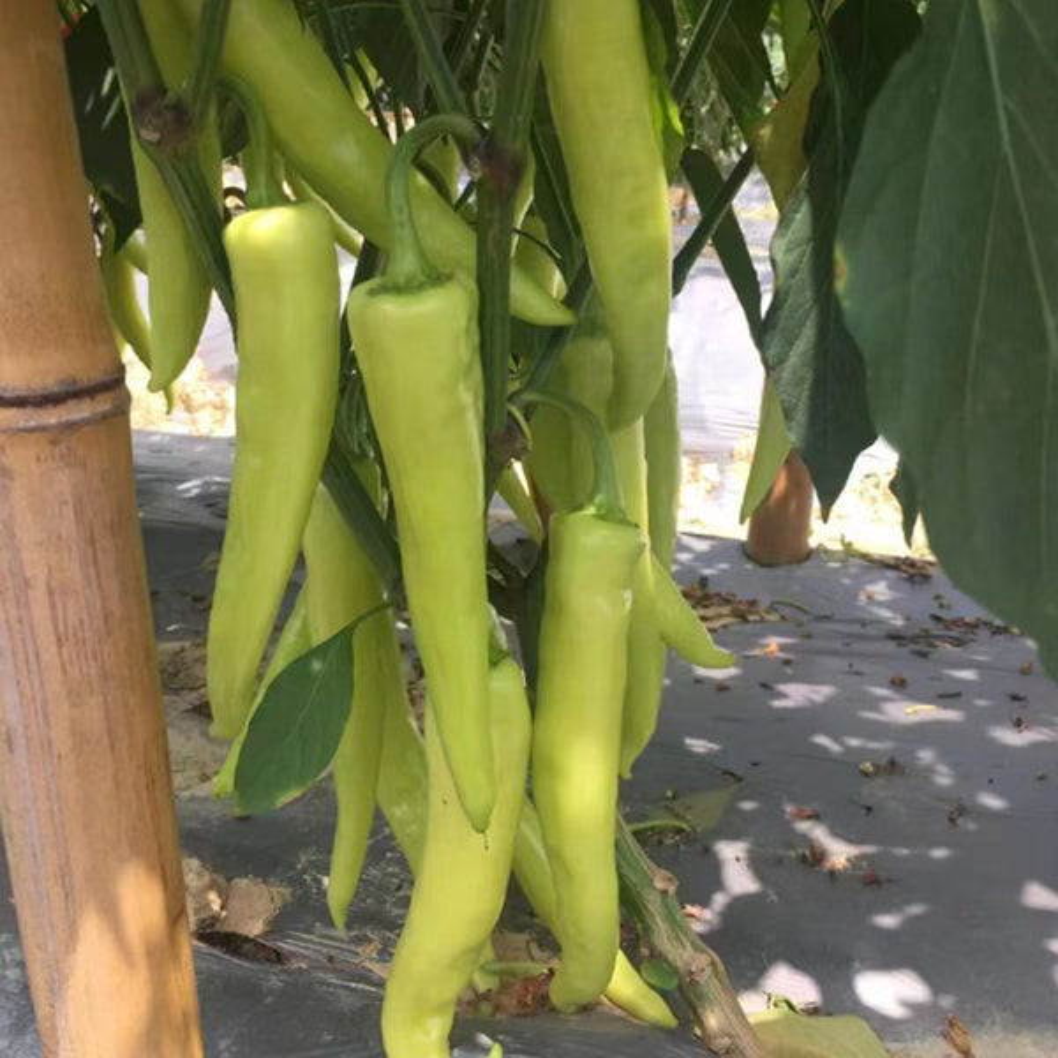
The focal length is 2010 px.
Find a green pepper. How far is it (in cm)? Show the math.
Pixel: (436, 475)
Opposite edges: (404, 136), (478, 829)
Size in the image = sqrt((478 - 404)^2 + (829 - 136)^2) = 697 px
Real size ≈ 18.4 cm
Distance from the camera = focal length * real size / size in the image = 2010 * 18.4 / 697 = 53.1 cm
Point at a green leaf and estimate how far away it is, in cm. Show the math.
Pixel: (103, 122)
Opposite edges: (81, 18), (122, 244)
Size in the image = sqrt((122 - 81)^2 + (244 - 18)^2) = 230 px
Real size ≈ 7.8 cm
Distance from the camera = focal length * real size / size in the image = 2010 * 7.8 / 230 = 68.2 cm
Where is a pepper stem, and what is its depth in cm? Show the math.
Pixel: (399, 198)
Opposite edges: (395, 286), (434, 115)
Size in the image = sqrt((434 - 395)^2 + (286 - 115)^2) = 175 px
Real size ≈ 4.5 cm
Distance from the camera = focal length * real size / size in the image = 2010 * 4.5 / 175 = 51.7 cm
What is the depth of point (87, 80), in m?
0.678
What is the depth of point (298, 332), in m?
0.528
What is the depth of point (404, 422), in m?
0.523
